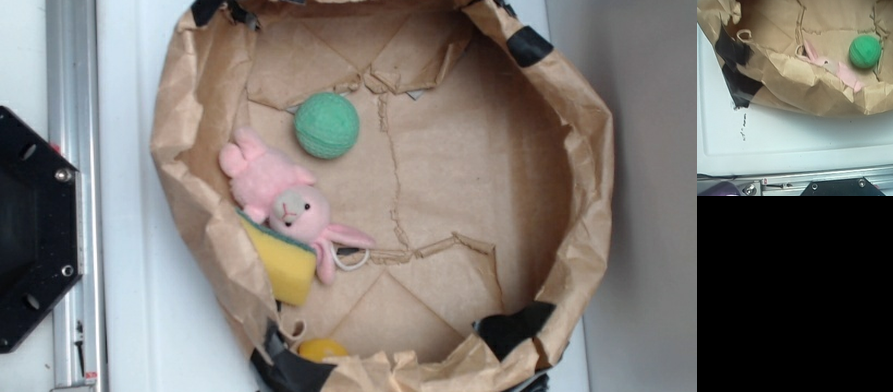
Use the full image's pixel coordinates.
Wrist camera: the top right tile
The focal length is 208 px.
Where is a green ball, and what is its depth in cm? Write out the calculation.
Pixel: (866, 52)
Edges: (863, 69), (866, 34)
Apparent size = √((866 − 863)² + (69 − 34)²) = 35 px
Real size ≈ 4.3 cm
Distance = focal length × real size ÷ apparent size = 208 × 4.3 ÷ 35 = 25.6 cm
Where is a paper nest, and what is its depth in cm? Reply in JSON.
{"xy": [812, 93], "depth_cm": 18.8}
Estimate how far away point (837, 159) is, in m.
0.275
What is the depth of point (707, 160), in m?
0.283
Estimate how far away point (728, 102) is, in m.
0.285
